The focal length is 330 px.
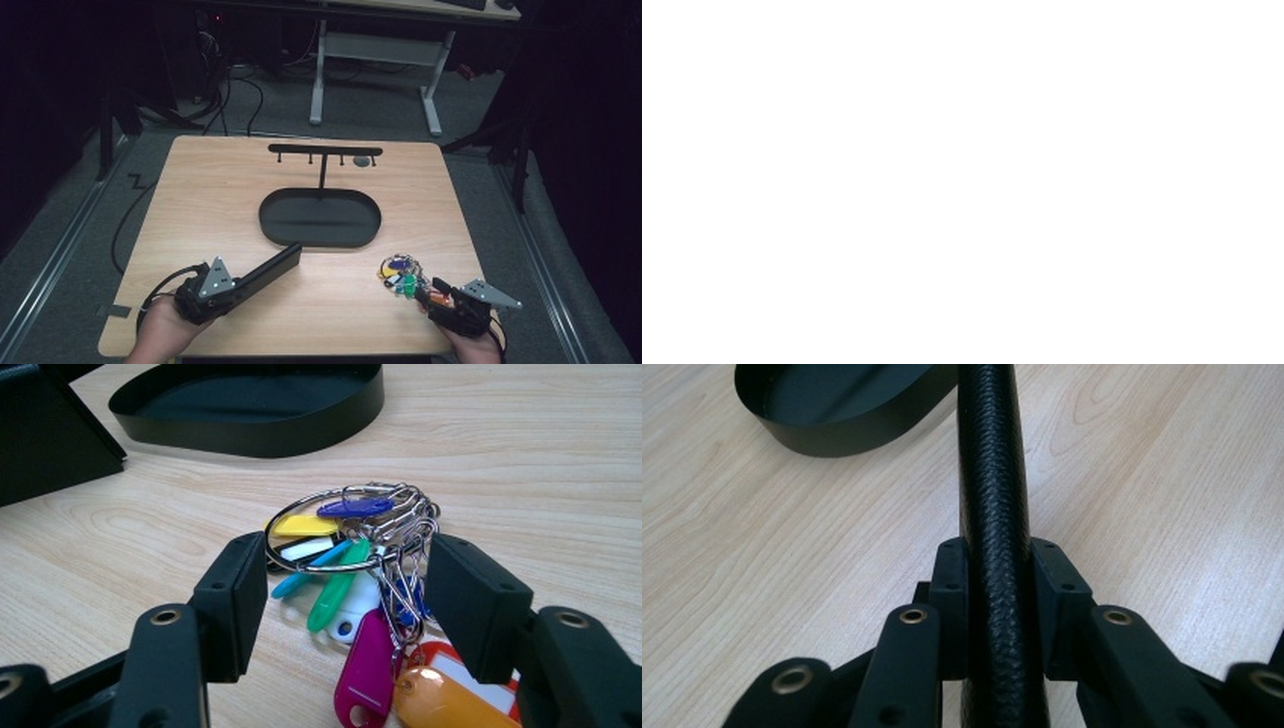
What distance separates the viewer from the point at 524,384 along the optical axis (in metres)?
0.25

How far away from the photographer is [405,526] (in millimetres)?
154

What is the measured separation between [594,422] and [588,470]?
5.2 cm

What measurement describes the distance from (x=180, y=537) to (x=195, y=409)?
20.0 centimetres

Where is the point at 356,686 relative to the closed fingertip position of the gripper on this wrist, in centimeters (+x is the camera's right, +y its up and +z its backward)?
(0.4, -4.3, -0.4)

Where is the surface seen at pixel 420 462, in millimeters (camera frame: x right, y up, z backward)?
(65, 55, -215)

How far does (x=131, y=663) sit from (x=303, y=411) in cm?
27.8

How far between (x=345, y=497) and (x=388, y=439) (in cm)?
7.3

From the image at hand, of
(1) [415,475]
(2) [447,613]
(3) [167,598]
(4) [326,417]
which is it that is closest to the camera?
(2) [447,613]

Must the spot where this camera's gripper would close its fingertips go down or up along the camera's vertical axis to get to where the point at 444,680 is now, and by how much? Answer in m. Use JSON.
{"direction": "down", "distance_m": 0.039}

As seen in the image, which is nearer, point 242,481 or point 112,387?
point 242,481

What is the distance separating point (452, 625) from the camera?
0.287 feet

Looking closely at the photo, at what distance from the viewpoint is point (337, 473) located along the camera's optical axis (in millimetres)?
225

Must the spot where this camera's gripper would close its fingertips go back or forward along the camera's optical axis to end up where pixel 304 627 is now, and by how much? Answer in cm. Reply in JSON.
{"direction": "forward", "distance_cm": 3.8}

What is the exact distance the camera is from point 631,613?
127mm

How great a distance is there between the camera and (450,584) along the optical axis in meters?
0.09

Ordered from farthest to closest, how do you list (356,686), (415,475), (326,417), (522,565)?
(326,417) → (415,475) → (522,565) → (356,686)

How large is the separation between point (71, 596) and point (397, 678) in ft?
0.63

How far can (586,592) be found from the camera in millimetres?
136

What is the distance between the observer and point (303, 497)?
21.5 centimetres

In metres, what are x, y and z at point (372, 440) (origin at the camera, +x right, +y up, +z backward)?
(0.039, 0.078, -0.243)

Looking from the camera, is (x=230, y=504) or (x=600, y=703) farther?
(x=230, y=504)

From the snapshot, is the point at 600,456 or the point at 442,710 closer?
the point at 442,710

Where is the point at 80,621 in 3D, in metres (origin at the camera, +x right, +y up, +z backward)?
(-0.133, -0.042, -0.181)

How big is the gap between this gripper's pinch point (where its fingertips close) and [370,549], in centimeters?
3.5

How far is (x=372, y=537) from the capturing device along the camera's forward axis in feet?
0.51

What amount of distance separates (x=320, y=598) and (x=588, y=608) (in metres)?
0.11
